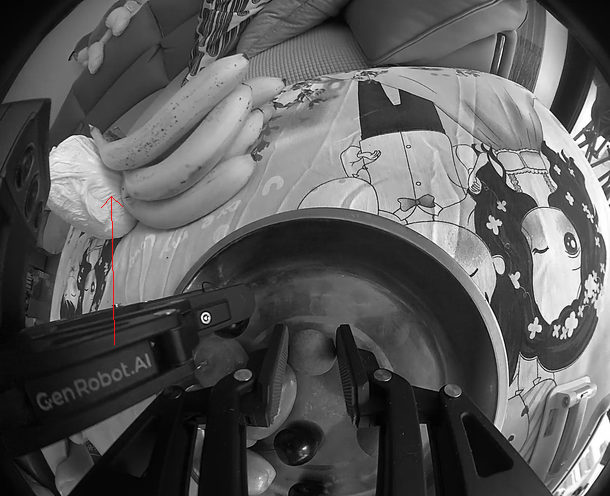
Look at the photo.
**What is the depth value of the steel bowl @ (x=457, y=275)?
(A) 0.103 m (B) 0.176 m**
(A)

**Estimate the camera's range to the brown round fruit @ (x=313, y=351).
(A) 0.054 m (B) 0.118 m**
(B)

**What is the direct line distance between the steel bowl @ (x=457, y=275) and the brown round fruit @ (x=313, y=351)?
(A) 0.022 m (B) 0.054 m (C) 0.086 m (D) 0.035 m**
(C)

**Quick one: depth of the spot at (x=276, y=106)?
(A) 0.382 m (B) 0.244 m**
(B)

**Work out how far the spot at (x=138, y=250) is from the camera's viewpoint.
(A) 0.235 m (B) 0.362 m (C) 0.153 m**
(A)

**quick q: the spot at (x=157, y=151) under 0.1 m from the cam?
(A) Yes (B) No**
(B)

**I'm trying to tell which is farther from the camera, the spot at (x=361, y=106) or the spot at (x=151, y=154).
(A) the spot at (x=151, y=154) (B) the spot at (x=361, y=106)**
(B)

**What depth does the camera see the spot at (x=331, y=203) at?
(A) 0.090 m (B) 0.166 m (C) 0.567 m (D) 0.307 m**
(B)

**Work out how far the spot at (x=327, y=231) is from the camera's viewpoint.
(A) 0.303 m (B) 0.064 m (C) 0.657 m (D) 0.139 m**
(D)

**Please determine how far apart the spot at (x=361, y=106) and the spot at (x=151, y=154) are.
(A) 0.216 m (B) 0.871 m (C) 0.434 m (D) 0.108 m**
(A)

